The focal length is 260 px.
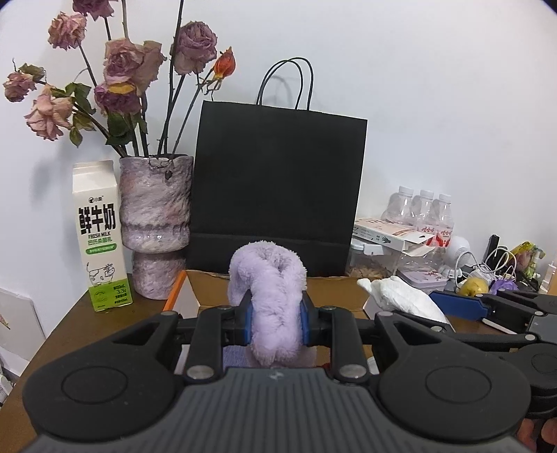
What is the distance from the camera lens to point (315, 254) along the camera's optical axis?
411 millimetres

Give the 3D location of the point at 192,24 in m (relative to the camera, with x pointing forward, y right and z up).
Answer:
(0.232, -0.105, 0.257)

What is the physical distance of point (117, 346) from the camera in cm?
6.3

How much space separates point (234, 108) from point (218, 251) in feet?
0.712

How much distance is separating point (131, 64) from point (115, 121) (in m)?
0.126

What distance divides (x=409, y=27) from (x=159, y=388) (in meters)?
0.712

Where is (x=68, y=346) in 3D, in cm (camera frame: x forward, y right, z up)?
(24.8, -29.2, -16.0)

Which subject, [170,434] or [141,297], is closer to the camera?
[170,434]

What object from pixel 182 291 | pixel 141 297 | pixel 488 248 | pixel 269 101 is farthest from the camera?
pixel 488 248

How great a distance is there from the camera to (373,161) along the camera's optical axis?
497mm

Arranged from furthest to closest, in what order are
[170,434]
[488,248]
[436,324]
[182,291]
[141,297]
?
[488,248] > [141,297] > [182,291] > [436,324] > [170,434]

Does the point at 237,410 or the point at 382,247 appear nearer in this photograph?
the point at 237,410

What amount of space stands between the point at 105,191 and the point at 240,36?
14.64 inches

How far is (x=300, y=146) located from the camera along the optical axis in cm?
36.5

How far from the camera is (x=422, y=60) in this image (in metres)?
0.432

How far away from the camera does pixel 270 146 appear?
14.26 inches

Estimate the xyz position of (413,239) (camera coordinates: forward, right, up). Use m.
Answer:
(0.386, 0.225, -0.012)

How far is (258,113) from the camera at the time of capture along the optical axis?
1.148ft

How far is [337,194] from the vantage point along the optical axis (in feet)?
1.263

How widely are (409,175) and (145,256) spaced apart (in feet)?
1.807

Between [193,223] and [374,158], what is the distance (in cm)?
37.3

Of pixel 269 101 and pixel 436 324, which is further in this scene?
pixel 269 101

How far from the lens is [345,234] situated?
40.5 centimetres
